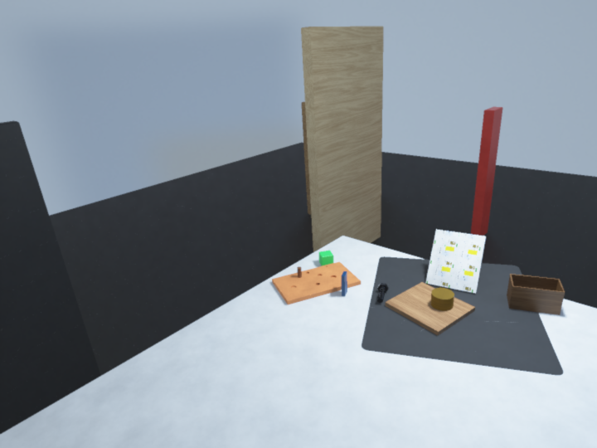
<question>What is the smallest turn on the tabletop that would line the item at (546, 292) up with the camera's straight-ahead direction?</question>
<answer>68°</answer>
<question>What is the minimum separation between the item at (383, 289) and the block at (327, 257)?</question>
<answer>18.5 centimeters</answer>
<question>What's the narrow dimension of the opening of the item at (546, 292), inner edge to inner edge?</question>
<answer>5.6 centimeters</answer>
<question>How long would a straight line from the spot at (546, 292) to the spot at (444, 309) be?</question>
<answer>23.2 centimeters</answer>
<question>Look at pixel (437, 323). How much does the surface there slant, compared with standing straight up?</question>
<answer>90°</answer>
